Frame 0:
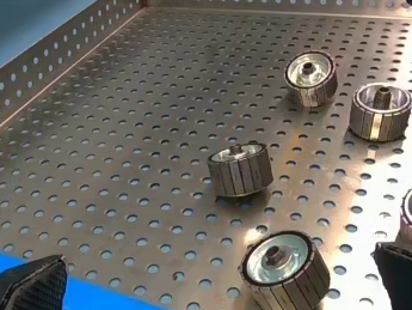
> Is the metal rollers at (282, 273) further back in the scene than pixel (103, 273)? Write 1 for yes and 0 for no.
0
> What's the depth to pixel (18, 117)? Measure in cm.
39.5 centimetres
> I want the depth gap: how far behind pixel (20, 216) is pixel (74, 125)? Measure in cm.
8.7 centimetres
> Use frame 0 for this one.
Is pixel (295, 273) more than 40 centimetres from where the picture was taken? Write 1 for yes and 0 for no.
0
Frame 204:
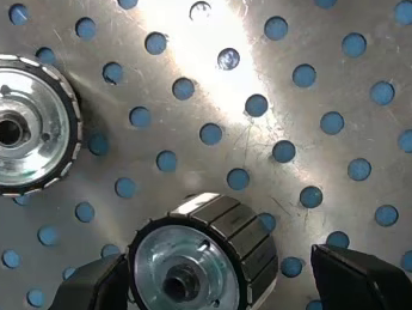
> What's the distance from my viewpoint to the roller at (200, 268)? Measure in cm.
11.4 centimetres
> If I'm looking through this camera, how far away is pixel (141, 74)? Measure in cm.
14.2 centimetres
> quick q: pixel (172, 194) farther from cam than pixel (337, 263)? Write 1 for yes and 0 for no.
1
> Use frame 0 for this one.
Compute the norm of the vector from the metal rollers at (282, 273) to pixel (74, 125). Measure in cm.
22.9 centimetres
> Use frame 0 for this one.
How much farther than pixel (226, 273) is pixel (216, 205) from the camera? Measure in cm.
4.3 centimetres
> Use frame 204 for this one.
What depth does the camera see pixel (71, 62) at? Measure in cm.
14.4 centimetres
